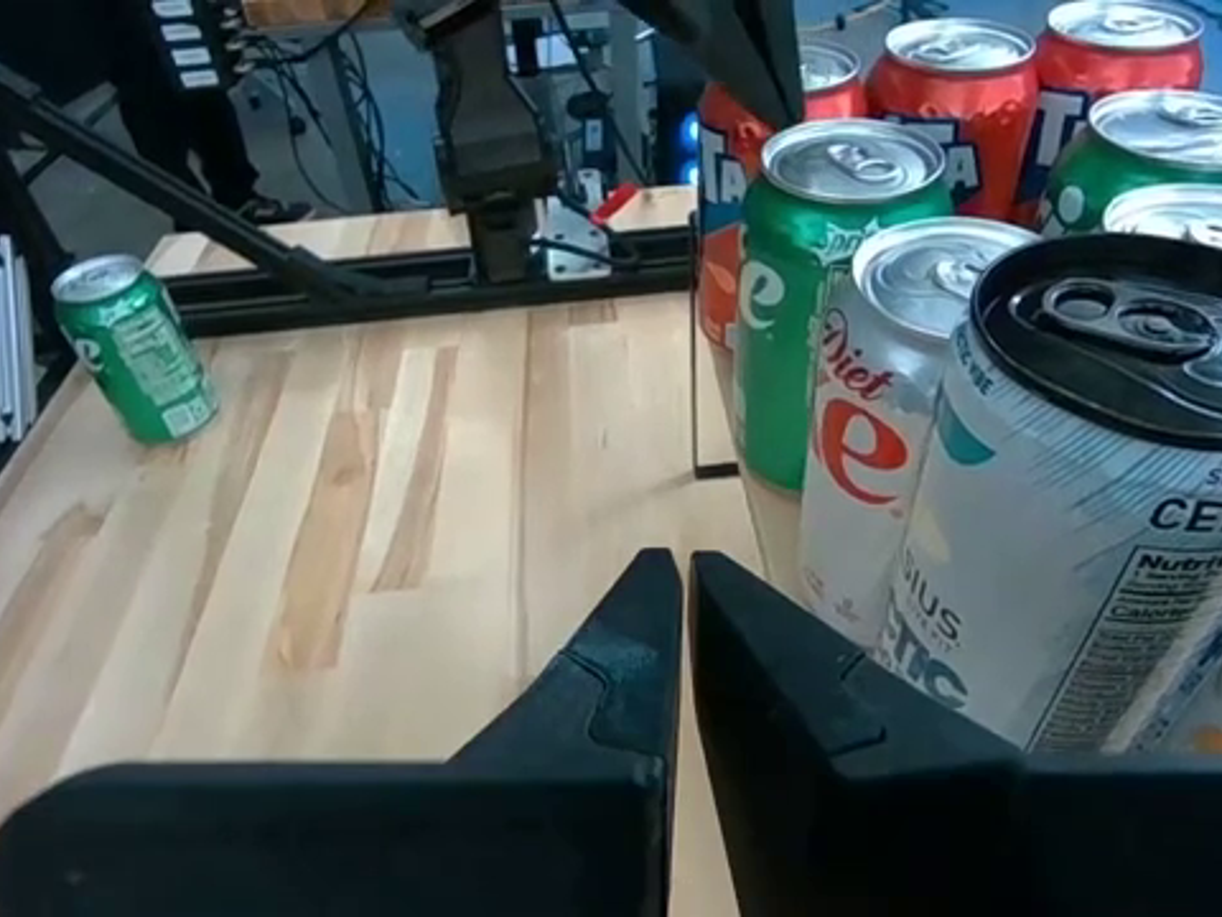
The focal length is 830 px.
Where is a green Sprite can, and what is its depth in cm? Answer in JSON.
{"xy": [846, 182], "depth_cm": 23.5}
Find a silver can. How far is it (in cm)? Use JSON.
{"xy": [892, 314], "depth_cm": 18.8}
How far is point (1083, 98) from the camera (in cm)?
30.8
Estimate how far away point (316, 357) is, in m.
0.65
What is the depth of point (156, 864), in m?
0.04
